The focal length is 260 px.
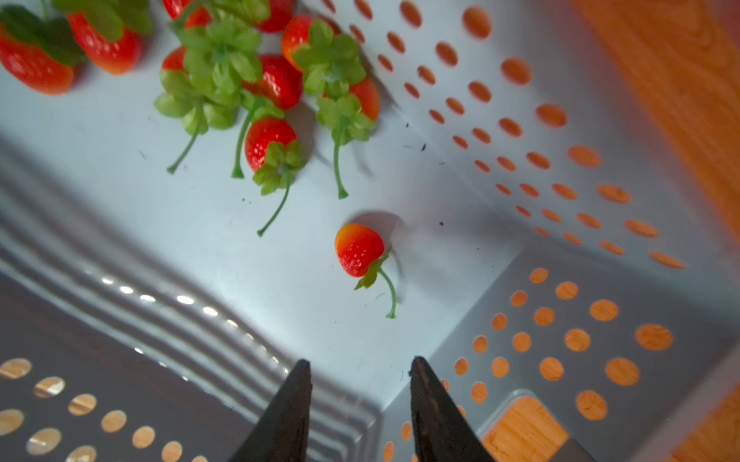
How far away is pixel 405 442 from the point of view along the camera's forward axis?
0.441ft

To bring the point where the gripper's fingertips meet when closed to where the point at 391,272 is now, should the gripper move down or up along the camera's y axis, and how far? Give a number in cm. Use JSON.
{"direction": "up", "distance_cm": 2.6}

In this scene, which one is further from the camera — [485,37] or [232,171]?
[232,171]

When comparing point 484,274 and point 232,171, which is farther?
point 484,274

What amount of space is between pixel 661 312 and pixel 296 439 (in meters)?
0.12

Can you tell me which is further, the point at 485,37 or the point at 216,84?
the point at 216,84

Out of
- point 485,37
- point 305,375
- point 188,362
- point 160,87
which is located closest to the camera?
point 485,37

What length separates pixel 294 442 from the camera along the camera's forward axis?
74mm

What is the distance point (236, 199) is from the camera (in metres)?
0.13

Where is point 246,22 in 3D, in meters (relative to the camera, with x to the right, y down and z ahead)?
(-0.046, -0.076, 0.103)

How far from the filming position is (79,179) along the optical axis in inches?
4.85

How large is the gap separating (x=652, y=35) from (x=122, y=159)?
0.921 ft

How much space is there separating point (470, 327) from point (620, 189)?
9.4cm

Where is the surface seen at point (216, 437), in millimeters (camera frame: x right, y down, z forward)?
(-86, 117, 154)

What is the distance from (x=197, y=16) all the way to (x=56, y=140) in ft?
0.29

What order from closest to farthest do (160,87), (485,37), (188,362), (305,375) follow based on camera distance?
(485,37) < (305,375) < (160,87) < (188,362)

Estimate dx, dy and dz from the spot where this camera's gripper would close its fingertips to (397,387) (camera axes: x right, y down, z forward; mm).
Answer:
(21, 41, 62)

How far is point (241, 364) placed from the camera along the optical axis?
0.483 ft

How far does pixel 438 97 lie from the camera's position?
99 mm

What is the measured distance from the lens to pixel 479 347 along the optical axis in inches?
5.16

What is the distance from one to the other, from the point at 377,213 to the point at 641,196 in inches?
3.79

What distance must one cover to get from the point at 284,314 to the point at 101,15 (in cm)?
13.9

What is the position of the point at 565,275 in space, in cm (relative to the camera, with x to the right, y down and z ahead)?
(9.3, 2.1, 11.8)

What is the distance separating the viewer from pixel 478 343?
13.3cm

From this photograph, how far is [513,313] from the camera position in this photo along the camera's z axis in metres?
0.13

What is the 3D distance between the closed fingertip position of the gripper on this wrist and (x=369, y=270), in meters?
0.05

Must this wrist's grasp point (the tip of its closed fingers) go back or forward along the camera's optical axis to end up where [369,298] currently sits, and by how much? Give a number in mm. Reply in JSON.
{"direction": "forward", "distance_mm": 51}
